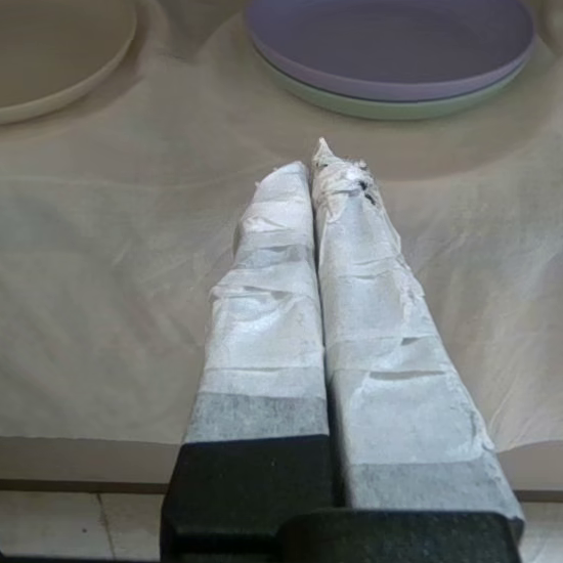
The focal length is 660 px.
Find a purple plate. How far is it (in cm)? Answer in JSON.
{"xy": [383, 29], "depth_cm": 48.2}
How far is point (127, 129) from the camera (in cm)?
41.8
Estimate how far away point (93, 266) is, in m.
0.418
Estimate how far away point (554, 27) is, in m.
0.469
